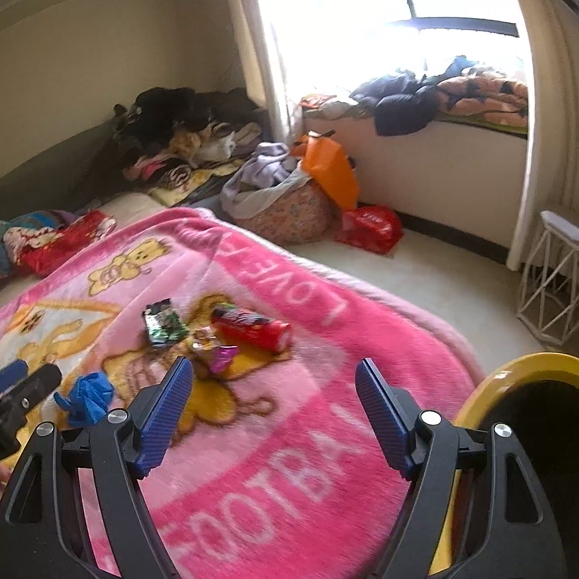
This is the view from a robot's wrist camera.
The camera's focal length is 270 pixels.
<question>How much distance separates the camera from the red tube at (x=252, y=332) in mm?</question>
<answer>285 mm</answer>
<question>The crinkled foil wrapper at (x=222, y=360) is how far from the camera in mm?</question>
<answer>243 mm</answer>
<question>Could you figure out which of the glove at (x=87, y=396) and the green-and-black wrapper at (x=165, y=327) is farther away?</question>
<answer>the green-and-black wrapper</answer>
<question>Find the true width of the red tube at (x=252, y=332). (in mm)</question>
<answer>32 mm</answer>
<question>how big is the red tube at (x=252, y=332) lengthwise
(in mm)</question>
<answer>97 mm</answer>
